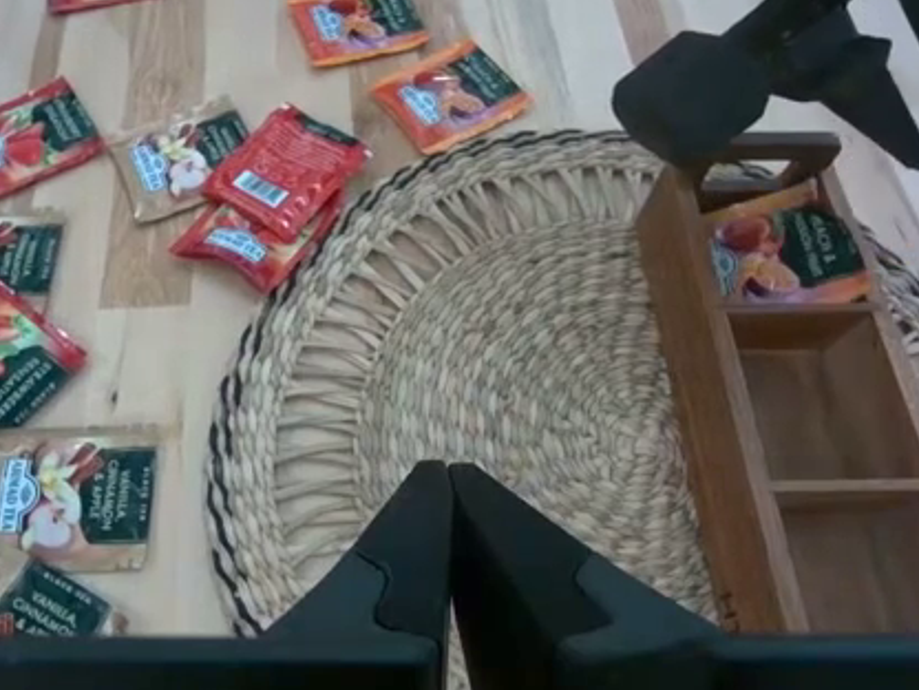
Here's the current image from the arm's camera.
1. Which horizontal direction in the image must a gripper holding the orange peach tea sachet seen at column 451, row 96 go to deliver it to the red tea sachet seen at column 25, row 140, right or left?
left
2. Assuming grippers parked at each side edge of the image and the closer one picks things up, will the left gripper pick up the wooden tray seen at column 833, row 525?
no
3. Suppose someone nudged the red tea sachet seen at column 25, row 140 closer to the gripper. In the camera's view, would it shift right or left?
right
